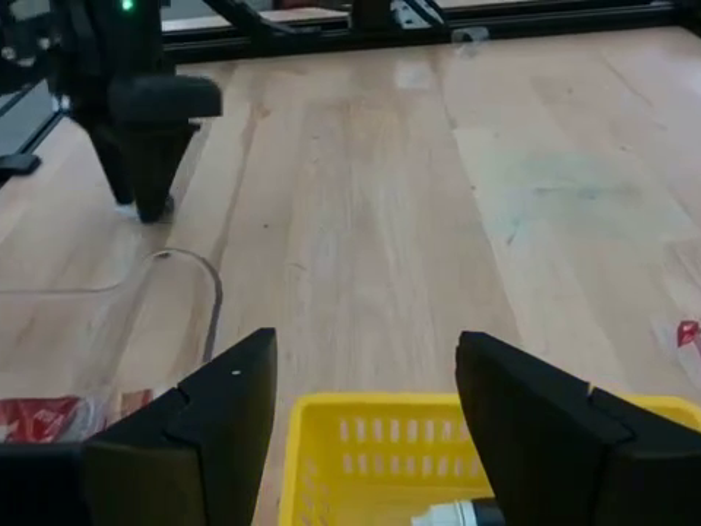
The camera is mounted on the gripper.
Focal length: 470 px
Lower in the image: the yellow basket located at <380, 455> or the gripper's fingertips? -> the yellow basket located at <380, 455>
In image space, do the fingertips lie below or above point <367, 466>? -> above
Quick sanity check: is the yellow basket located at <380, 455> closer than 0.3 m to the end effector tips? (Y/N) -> Y
